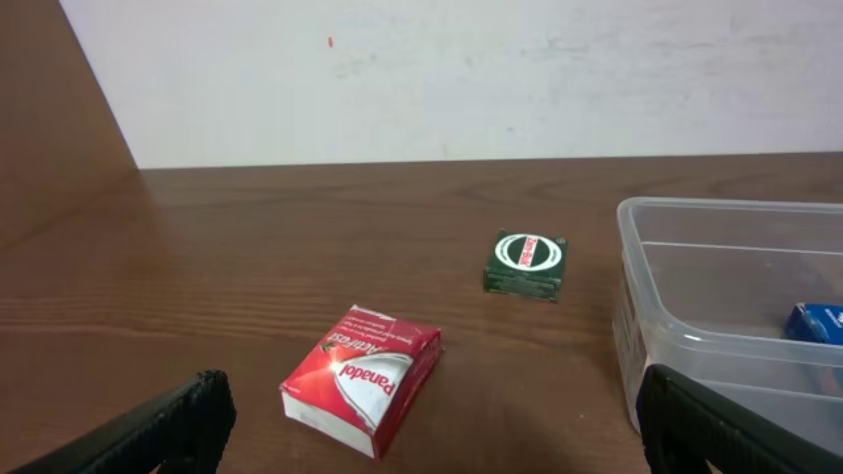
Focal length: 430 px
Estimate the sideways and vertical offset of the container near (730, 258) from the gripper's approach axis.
219 mm to the right, 75 mm down
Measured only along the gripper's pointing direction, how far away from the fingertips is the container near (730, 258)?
~196 mm
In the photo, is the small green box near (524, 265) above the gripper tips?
yes
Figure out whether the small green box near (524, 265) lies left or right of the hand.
right
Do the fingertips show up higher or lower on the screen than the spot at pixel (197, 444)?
higher
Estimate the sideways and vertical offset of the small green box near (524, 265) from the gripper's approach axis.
83 mm to the right, 104 mm down
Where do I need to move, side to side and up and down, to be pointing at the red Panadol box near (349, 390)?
44 mm to the left, 120 mm down
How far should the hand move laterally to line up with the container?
219 mm to the right
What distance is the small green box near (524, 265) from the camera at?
~355 mm
